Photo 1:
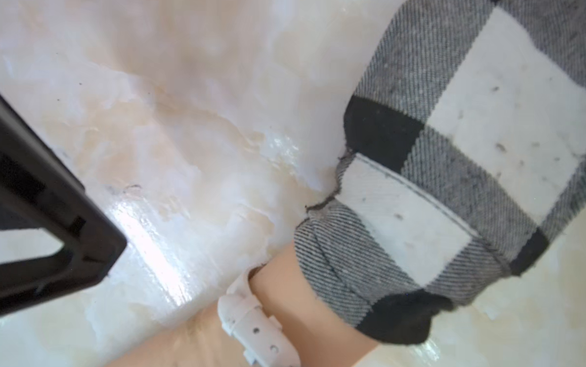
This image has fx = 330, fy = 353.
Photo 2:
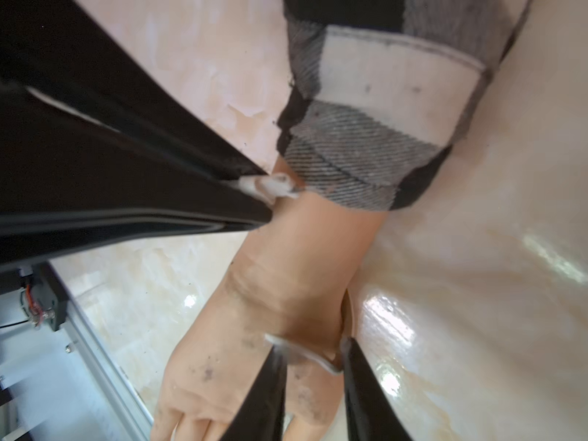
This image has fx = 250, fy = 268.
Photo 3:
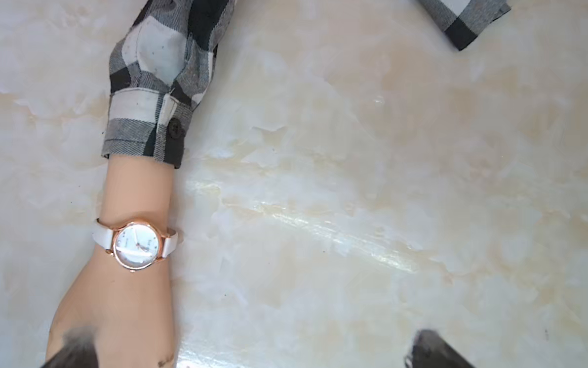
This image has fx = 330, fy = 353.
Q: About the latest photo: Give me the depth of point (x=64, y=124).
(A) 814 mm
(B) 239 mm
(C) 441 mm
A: (B)
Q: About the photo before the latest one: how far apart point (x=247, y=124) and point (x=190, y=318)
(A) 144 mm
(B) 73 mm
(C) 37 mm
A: (A)
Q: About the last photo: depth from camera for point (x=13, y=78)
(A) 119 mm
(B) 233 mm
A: (B)
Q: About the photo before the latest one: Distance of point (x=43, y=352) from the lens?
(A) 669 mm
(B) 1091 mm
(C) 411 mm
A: (C)
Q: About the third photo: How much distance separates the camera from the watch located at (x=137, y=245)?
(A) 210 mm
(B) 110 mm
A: (A)
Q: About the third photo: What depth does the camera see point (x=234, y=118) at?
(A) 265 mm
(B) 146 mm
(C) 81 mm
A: (A)
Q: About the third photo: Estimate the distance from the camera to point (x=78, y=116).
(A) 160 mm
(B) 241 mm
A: (B)
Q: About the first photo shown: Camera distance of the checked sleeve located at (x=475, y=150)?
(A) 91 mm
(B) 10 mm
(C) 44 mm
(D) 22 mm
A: (A)
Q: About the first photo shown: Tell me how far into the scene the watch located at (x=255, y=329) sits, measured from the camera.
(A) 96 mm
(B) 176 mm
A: (A)
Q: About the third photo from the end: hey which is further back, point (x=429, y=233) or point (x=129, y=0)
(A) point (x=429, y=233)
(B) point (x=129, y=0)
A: (B)
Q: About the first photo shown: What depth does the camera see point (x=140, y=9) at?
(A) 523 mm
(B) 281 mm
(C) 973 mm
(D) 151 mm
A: (D)
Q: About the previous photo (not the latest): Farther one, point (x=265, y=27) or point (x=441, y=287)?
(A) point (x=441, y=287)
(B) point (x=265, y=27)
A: (B)
